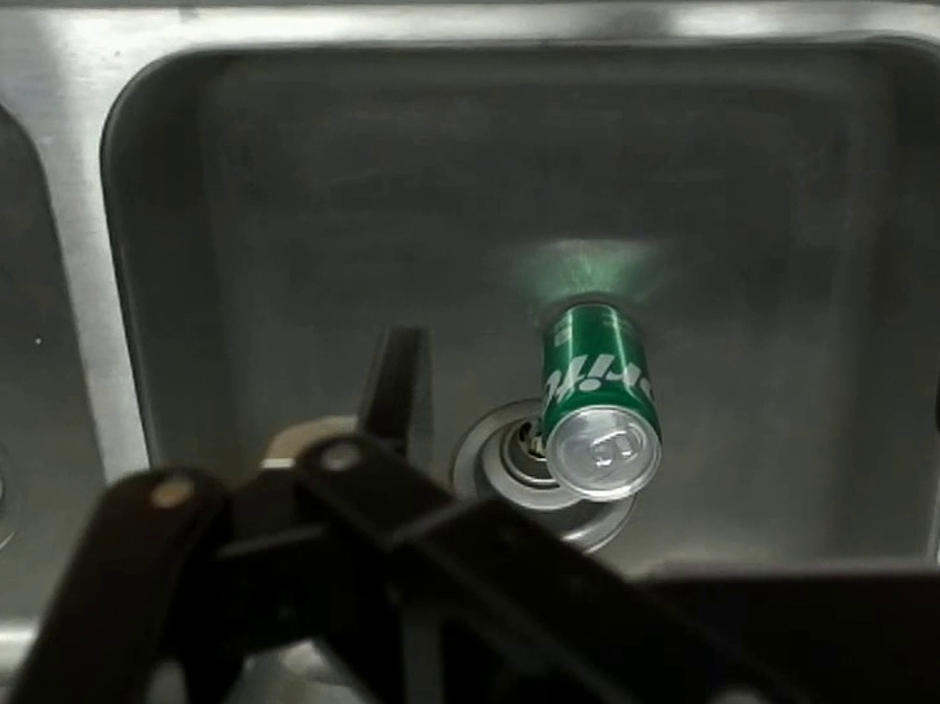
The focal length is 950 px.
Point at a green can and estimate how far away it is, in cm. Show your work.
Position in the image: (598, 420)
Edges: (542, 411), (651, 392)
Apparent size = sqrt((651 - 542)**2 + (411 - 392)**2) = 111 px
Real size ~ 5.1 cm
Depth = focal length * real size / apparent size = 950 * 5.1 / 111 = 43.6 cm
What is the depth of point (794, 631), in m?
0.088
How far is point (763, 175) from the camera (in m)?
0.485
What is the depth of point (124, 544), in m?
0.099
